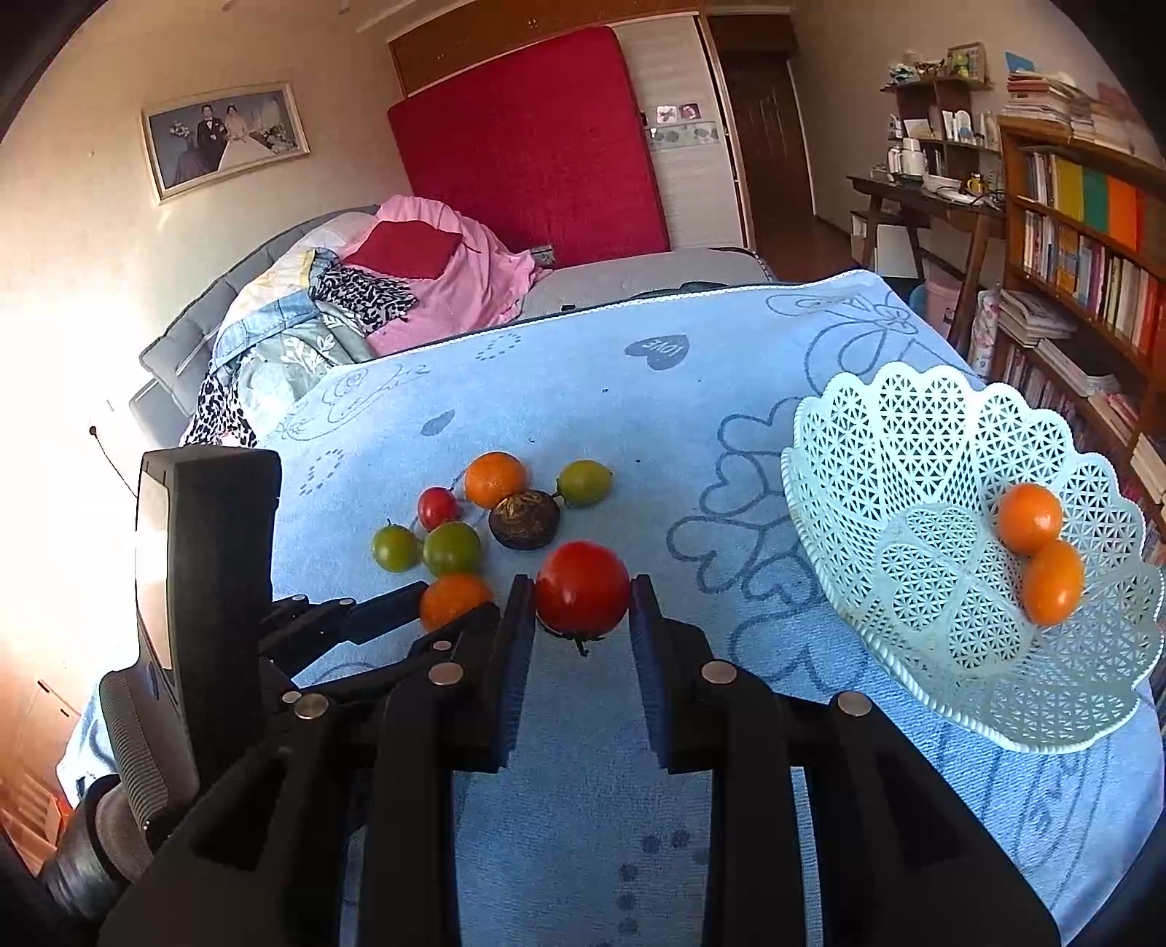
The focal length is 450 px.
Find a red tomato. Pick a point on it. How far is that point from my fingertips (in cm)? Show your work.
Where the fingertips would meet: at (581, 601), depth ≈ 12.9 cm
Red tomato: at (581, 586), depth ≈ 11.3 cm
Forward = object depth - fingertip depth = 11.3 - 12.9 = -1.6 cm
Right of the fingertips ≈ 0.0 cm
Down from the fingertips ≈ -0.9 cm
Total distance = sqrt(forward^2 + right^2 + down^2) = sqrt((-1.6)^2 + 0.0^2 + (-0.9)^2) = 1.8 cm
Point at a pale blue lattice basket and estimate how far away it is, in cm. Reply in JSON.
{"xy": [896, 468], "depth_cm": 19.9}
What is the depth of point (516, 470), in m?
0.28
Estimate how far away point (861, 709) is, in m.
0.06
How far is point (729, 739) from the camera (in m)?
0.06
